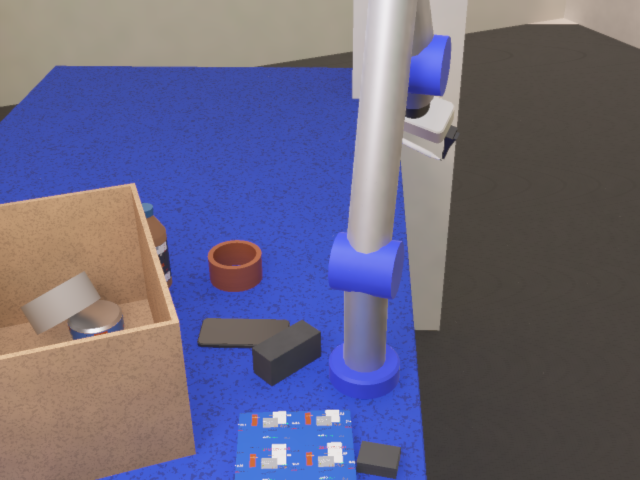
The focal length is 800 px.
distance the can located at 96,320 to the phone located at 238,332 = 0.7 ft
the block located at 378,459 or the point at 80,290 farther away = the point at 80,290
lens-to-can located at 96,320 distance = 4.1 ft
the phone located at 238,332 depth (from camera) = 4.2 ft
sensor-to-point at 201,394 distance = 3.8 ft
